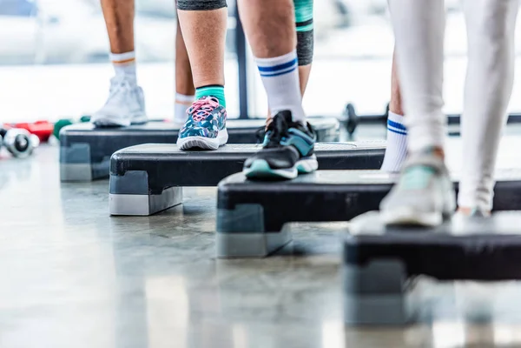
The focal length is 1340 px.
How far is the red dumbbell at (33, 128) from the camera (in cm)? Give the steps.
Opposite edges: (15, 123), (47, 141)
Real size ≈ 21.1 cm
Size in the image = sqrt((47 - 15)^2 + (141 - 123)^2) = 37 px
Distance from the camera = focal length * real size / size in the image = 1340 * 21.1 / 37 = 764.2 cm
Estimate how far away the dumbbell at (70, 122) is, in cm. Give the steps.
Opposite edges: (53, 135), (89, 115)
Real size ≈ 22.0 cm
Size in the image = sqrt((89 - 53)^2 + (135 - 115)^2) = 41 px
Distance from the camera = focal length * real size / size in the image = 1340 * 22.0 / 41 = 719.0 cm
